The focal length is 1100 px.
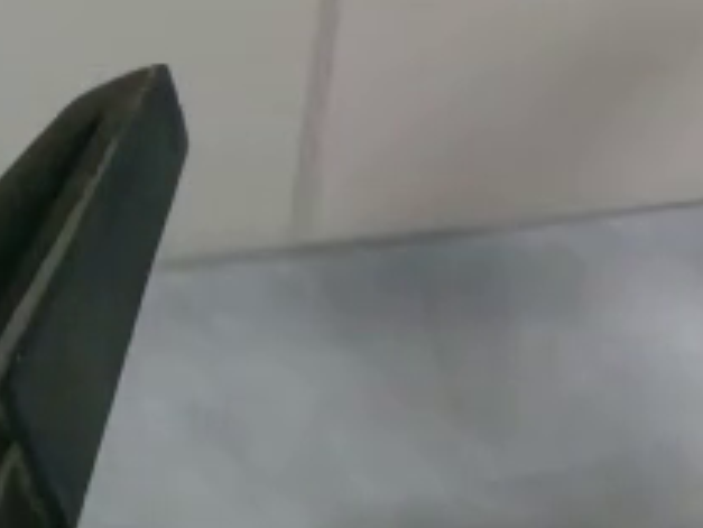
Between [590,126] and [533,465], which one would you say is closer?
[590,126]

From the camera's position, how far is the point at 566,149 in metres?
0.825

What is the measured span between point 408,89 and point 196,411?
1.165 ft

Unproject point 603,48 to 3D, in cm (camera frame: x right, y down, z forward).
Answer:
(16.6, -14.2, 70.7)

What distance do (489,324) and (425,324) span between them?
58 mm

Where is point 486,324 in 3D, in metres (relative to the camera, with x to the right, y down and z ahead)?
(0.120, 0.054, 0.991)

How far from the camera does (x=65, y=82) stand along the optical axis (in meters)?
0.642

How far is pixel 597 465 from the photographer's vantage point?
946 millimetres

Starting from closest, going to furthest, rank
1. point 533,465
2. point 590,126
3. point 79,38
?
point 79,38
point 590,126
point 533,465

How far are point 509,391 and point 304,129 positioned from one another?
351mm

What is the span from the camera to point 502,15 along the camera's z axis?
2.144 feet

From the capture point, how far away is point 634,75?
745 millimetres

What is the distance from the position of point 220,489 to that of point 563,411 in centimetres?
29.5

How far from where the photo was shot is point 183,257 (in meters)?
0.879

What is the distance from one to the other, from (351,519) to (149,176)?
81.0 centimetres

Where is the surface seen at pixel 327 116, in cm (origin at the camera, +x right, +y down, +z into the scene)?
(-1.6, -9.7, 72.2)

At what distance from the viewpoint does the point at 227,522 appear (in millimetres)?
894

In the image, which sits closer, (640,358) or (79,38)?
(79,38)

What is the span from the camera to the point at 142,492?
2.942ft

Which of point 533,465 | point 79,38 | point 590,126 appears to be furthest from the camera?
point 533,465

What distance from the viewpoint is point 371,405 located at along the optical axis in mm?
948

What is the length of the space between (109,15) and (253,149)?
0.171 meters
